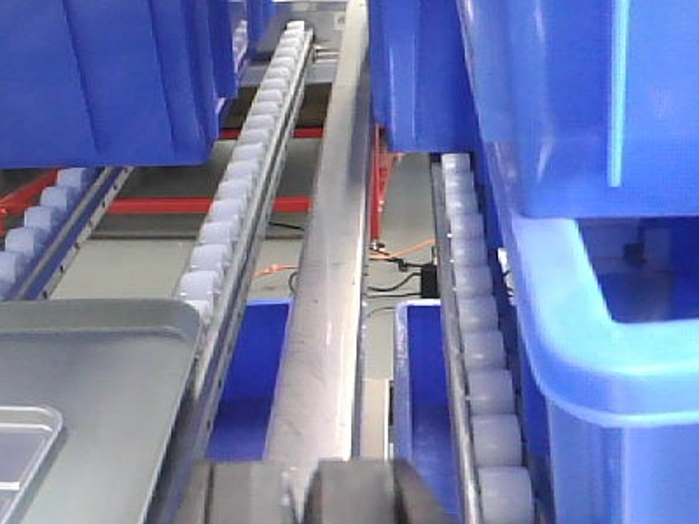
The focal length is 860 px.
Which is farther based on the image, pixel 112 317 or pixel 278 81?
pixel 278 81

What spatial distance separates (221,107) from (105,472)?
0.45 meters

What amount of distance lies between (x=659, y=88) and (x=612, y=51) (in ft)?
0.07

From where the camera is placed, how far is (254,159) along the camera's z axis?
2.589ft

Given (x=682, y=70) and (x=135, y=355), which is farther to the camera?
(x=135, y=355)

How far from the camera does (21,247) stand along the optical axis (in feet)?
2.06

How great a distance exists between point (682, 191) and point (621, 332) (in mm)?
85

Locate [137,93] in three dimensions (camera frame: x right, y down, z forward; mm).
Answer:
(-166, -132, 667)

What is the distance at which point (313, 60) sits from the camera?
1072 mm

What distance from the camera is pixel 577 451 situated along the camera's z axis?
0.807 ft

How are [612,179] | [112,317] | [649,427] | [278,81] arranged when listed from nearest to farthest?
1. [649,427]
2. [612,179]
3. [112,317]
4. [278,81]

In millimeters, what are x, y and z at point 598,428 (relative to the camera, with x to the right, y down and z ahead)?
(65, 44, 229)

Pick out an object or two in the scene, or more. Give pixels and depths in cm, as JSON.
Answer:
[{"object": "grey tray", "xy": [83, 385], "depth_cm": 43.7}]

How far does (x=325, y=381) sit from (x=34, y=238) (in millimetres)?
322

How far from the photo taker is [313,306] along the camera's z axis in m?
0.49

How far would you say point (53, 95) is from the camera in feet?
2.21

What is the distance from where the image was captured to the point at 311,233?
58.1 cm

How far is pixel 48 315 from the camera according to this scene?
0.49 m
